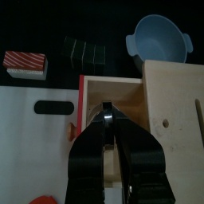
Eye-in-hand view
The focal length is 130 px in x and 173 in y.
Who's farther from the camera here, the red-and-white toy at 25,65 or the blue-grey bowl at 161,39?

blue-grey bowl

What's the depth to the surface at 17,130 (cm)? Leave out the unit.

25.5

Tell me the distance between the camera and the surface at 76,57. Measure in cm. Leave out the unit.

27.6

